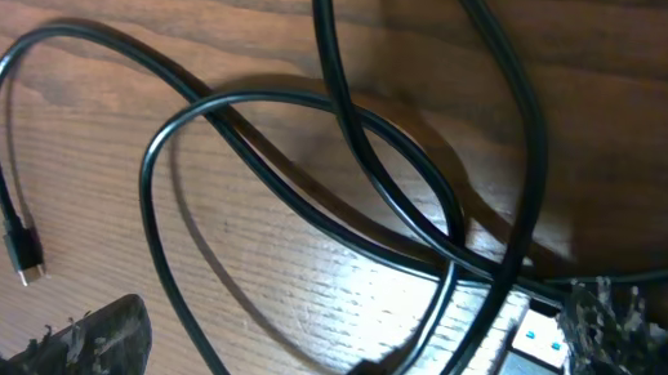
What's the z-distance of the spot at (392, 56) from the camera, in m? 0.109 metres
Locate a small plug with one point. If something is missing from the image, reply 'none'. (25, 251)
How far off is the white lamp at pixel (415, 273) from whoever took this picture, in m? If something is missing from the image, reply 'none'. none
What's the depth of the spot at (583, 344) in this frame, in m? 0.087 metres
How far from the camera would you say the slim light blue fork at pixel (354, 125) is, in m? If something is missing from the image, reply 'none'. none
